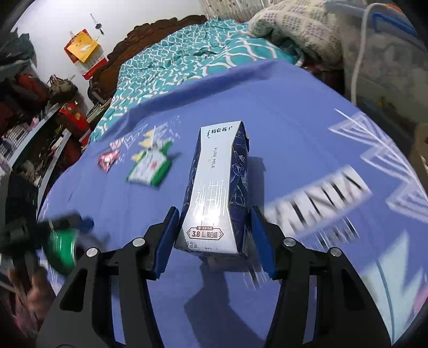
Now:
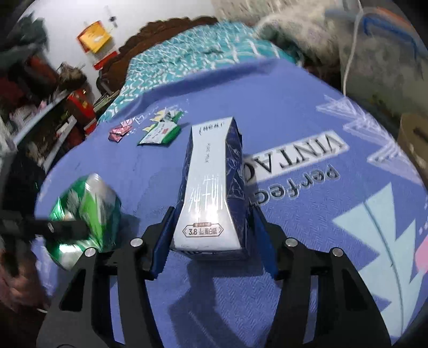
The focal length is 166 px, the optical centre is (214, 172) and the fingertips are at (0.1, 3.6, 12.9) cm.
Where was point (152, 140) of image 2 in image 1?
[140, 178]
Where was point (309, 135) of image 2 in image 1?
[323, 174]
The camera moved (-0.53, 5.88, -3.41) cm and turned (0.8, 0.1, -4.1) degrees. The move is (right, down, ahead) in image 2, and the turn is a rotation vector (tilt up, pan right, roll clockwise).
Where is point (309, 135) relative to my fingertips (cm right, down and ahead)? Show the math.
In image 1: (323, 174)
Lens distortion: too large to triangulate
Depth by eye: about 17.4 cm
Right of the camera: about 11.6 cm
Down from the camera: about -4.6 cm
Offset = (right, down, depth) - fingertips = (11.6, -4.6, 17.4) - (0.1, 3.6, 12.9) = (11.5, -8.2, 4.5) cm
Is that point where the fingertips would close? no
